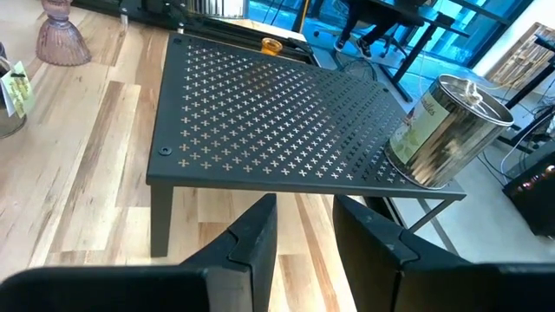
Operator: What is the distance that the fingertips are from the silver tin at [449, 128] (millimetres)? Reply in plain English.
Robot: 198 mm away.
